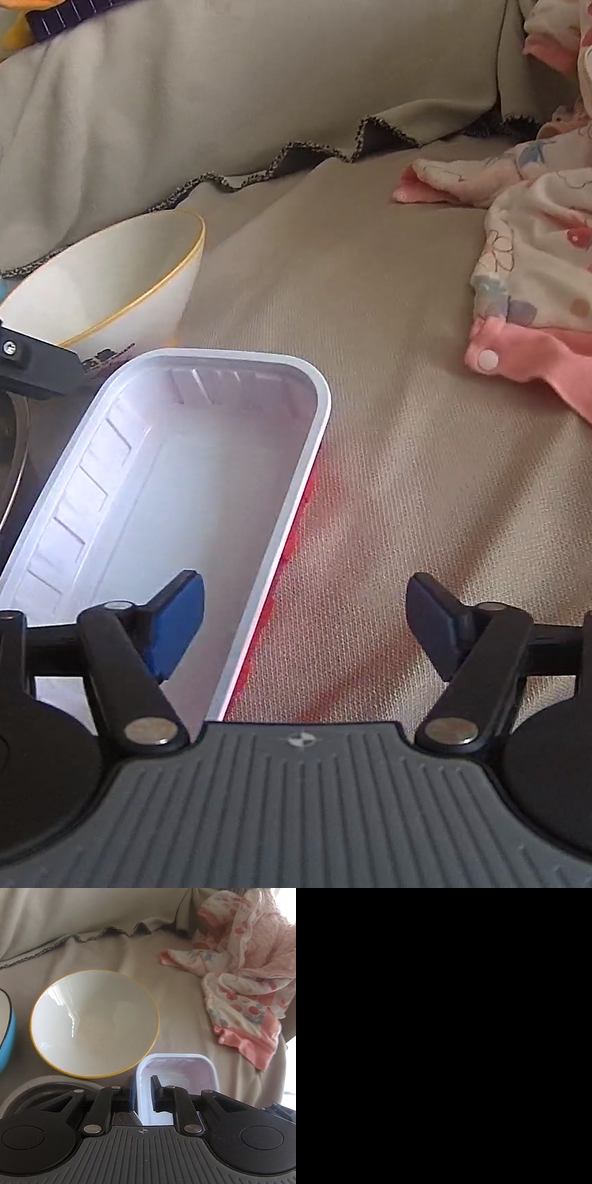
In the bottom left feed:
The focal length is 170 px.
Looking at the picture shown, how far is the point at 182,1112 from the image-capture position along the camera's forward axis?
0.073 meters

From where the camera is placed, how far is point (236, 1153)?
43mm

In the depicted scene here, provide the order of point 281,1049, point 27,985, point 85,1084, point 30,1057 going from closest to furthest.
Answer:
point 85,1084
point 30,1057
point 27,985
point 281,1049

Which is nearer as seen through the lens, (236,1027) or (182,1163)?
(182,1163)

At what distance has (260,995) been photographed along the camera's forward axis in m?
0.329

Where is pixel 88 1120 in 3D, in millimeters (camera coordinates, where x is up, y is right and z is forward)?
(-36, -25, 64)

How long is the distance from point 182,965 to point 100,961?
0.186m

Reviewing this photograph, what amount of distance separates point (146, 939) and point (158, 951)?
60 millimetres

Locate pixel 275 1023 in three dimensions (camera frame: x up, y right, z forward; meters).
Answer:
(0.028, 0.287, 0.305)

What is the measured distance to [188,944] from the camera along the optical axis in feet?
1.577

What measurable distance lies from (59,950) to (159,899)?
35.4cm

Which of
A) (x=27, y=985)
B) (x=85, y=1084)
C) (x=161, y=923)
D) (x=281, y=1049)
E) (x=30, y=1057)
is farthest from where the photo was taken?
(x=161, y=923)

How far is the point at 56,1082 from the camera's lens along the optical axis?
0.469ft

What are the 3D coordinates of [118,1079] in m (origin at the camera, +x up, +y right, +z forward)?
(-0.055, -0.038, 0.213)

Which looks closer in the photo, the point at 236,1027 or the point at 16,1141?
the point at 16,1141

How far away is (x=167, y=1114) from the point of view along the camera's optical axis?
21.5 centimetres

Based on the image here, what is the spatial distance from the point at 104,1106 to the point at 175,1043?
0.207 m

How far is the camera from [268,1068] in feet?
1.024

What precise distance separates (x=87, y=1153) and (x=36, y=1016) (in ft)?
0.573

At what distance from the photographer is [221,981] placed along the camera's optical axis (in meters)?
0.339

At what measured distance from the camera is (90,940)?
1.223 ft

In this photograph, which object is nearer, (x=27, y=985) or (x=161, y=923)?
(x=27, y=985)

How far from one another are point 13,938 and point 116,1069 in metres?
0.406
